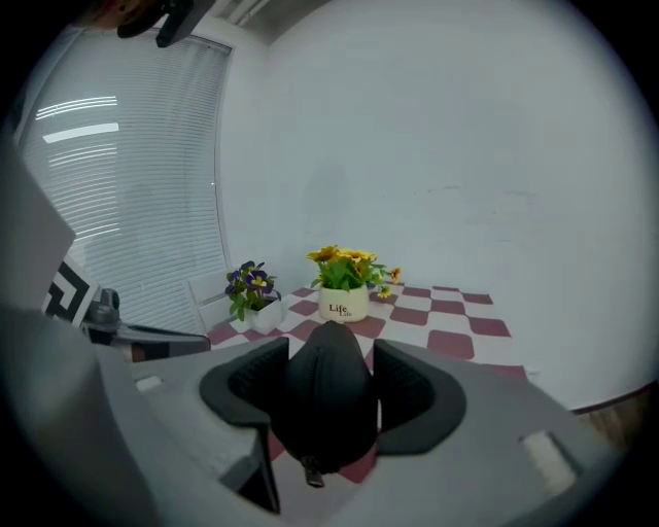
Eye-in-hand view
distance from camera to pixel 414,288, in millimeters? approx. 451 mm
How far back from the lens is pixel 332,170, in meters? approx. 0.572 m
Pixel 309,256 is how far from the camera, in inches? approx. 14.8 in
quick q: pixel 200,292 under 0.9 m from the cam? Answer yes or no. yes
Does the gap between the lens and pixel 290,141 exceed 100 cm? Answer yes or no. no
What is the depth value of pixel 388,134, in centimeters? approx. 42.3 cm
